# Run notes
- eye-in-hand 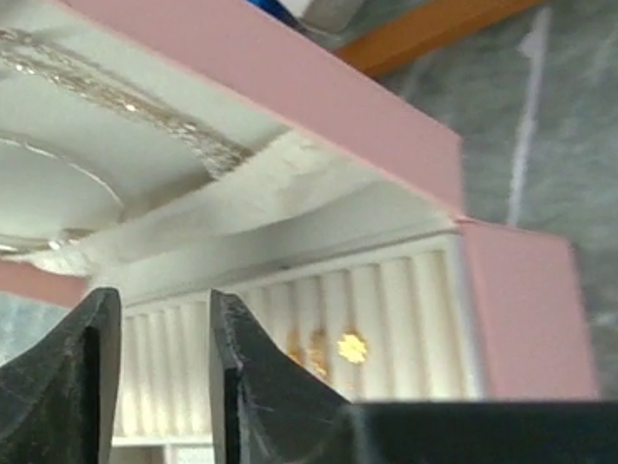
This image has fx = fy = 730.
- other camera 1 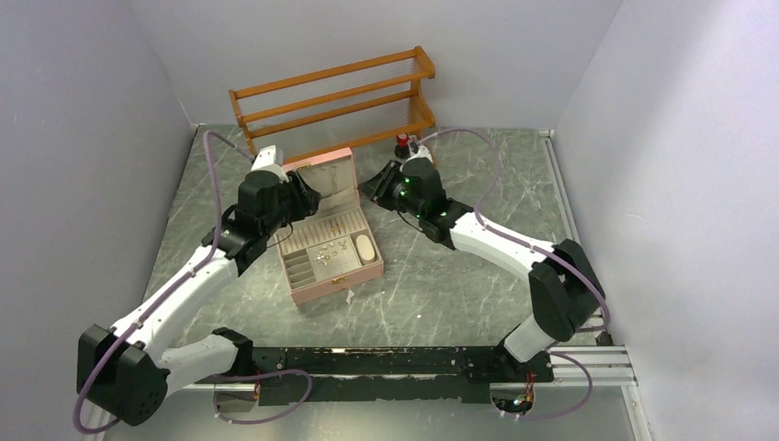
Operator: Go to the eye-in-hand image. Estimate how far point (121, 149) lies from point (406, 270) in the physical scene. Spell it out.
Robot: eleven centimetres
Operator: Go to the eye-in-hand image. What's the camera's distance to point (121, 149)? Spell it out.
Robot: twenty-four centimetres
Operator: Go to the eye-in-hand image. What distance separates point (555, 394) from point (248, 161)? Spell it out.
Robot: thirteen centimetres
